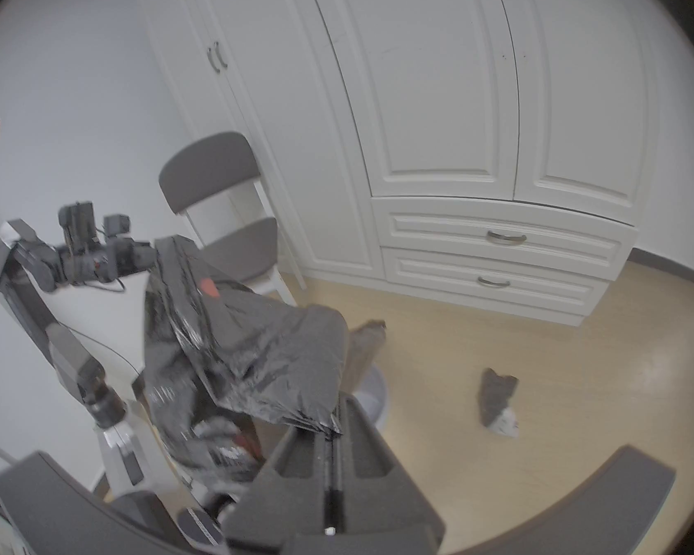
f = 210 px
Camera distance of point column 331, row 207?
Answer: 74.4 centimetres
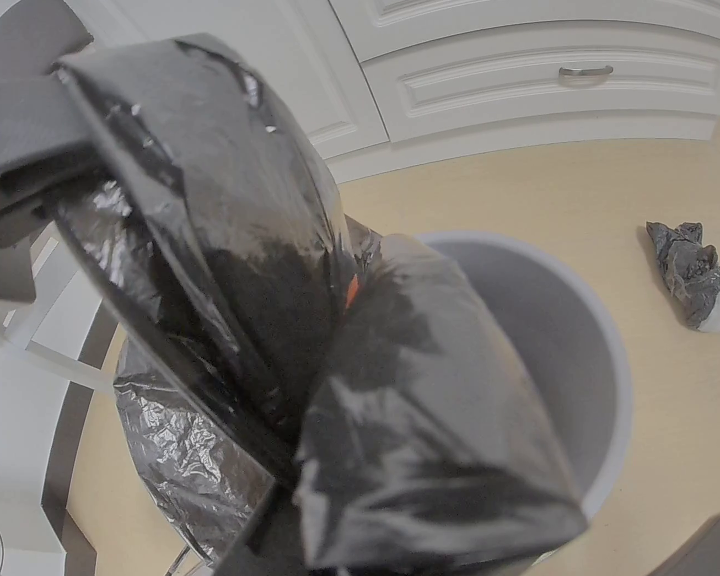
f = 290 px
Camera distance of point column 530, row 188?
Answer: 49.7 centimetres
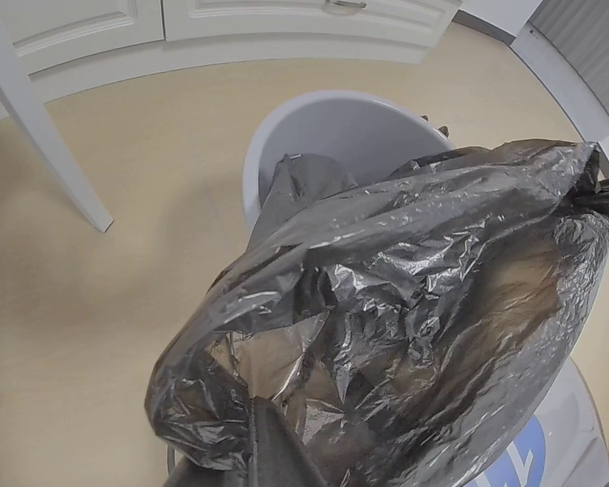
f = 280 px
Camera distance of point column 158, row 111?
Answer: 45.8 centimetres
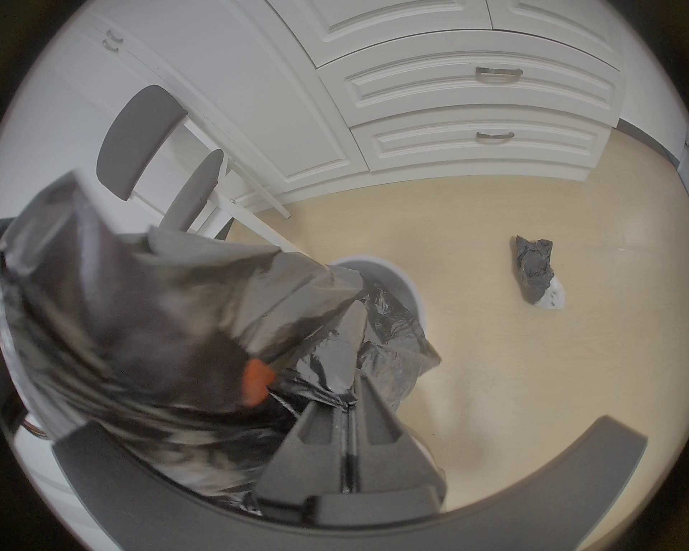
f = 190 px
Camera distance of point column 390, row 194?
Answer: 62.7 centimetres
